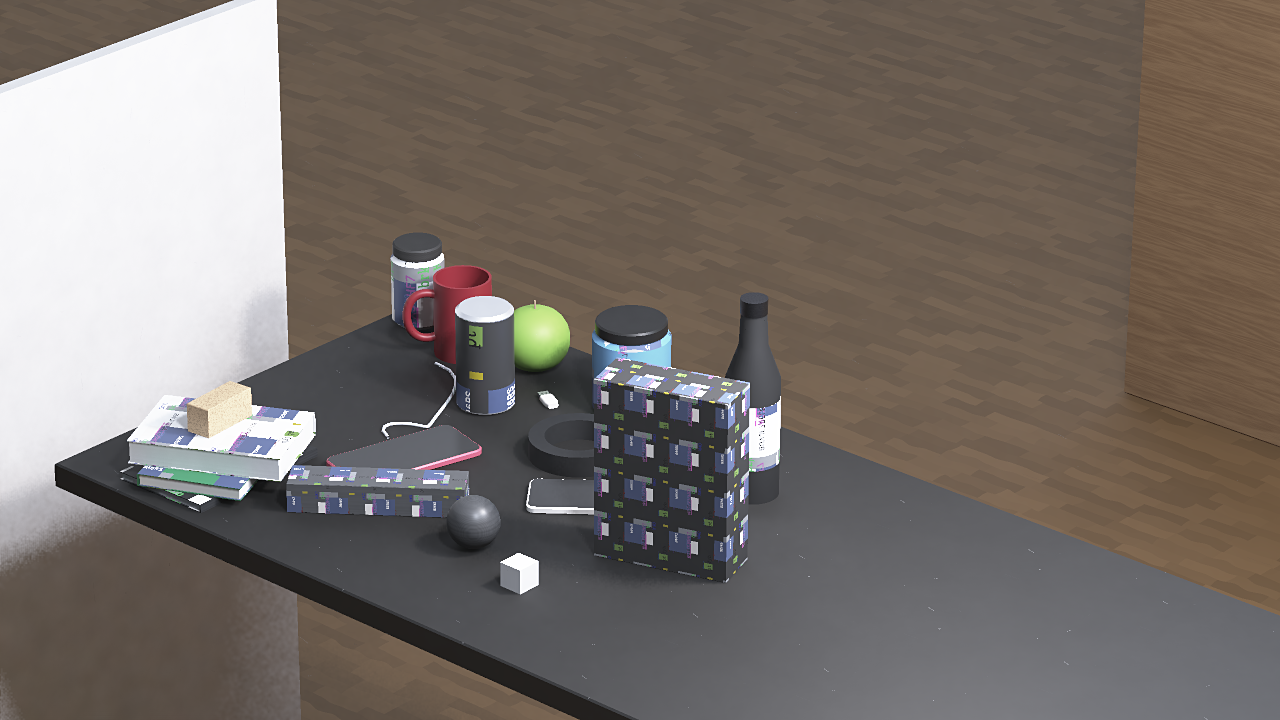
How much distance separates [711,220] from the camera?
7.347 m

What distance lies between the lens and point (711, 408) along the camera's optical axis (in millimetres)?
4550

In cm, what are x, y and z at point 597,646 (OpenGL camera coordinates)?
(-4.3, -29.0, -450.4)

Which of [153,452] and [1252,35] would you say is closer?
[153,452]

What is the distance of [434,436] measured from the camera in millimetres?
4921

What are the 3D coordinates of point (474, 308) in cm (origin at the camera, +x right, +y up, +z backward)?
(-18.5, 5.7, -495.7)

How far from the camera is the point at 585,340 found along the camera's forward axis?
272.43 inches

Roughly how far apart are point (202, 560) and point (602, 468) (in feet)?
3.344

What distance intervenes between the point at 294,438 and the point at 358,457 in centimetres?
8.9

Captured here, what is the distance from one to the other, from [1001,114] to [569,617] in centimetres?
336.2

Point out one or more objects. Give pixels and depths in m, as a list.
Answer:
- bottle (762, 397): 4.738 m

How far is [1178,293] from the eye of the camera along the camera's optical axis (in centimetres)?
661.6

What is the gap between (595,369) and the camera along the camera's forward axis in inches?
195.45

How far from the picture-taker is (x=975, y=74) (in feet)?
26.068

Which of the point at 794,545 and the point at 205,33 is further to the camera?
the point at 205,33

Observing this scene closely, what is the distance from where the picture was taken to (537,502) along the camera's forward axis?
4777mm

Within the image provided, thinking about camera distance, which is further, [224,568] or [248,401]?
[224,568]

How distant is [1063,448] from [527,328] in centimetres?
171.5
